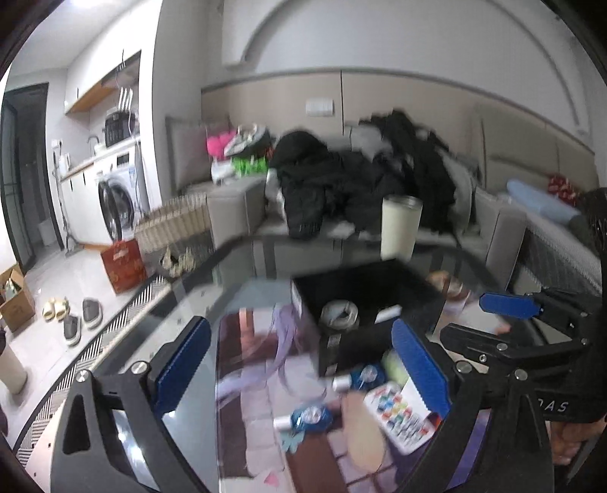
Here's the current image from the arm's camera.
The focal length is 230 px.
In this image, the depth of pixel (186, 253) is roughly 105.1 cm.
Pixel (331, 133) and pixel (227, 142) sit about 63.5 cm from each other.
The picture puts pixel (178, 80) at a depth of 104.6 cm.
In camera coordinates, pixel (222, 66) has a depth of 122.4 cm.
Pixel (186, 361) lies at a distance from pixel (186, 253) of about 110.5 cm.
